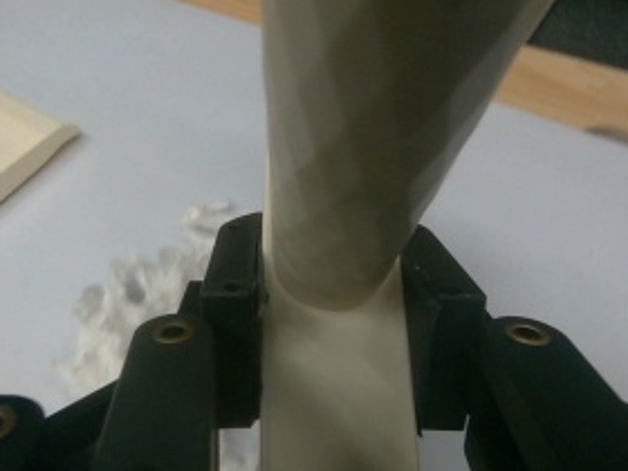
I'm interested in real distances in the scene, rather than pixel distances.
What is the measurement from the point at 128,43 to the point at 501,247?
0.290 m

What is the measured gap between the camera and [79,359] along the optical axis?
0.211 meters

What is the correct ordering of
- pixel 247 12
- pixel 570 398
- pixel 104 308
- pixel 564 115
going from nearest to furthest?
1. pixel 570 398
2. pixel 104 308
3. pixel 564 115
4. pixel 247 12

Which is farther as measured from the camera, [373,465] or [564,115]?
[564,115]

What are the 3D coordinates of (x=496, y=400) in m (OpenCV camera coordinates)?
(0.023, 0.021, 0.065)

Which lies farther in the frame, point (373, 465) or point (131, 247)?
point (131, 247)

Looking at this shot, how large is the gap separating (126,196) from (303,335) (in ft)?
0.700

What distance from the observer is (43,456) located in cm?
5.6

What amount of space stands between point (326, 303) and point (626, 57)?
63.05 inches

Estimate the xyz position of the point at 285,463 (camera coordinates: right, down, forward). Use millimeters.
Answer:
(-4, 35, 74)

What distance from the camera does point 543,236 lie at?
0.253 meters

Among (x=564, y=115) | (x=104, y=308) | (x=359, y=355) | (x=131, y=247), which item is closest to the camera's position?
(x=359, y=355)

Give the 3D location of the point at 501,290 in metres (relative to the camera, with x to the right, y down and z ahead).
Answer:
(0.086, 0.026, 0.235)

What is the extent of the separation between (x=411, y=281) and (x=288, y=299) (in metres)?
0.022

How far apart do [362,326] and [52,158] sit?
26.6 centimetres

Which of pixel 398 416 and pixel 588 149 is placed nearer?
pixel 398 416

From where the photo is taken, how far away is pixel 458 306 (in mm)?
77

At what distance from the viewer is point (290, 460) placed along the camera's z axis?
0.074m

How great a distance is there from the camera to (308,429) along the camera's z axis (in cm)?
7.6

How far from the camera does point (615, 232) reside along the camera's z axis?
25.5cm

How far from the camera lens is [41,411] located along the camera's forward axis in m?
0.058

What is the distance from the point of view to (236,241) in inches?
3.74

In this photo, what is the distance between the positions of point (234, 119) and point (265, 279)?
23.0 centimetres
